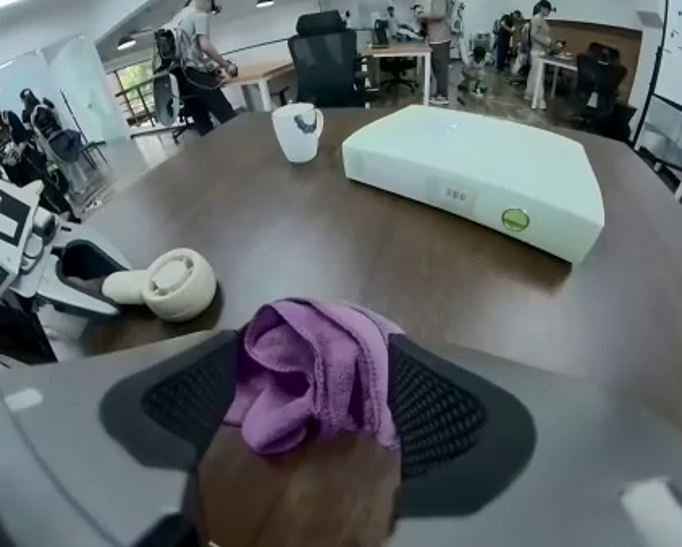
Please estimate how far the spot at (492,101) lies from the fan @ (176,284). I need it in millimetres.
Approximately 4079 millimetres
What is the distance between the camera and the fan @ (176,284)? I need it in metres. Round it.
Approximately 0.20 metres
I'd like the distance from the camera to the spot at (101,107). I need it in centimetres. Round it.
Approximately 260 centimetres
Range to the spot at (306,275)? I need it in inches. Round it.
Approximately 10 inches
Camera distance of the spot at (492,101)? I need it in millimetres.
Approximately 2612 millimetres
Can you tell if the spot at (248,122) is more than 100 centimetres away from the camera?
No
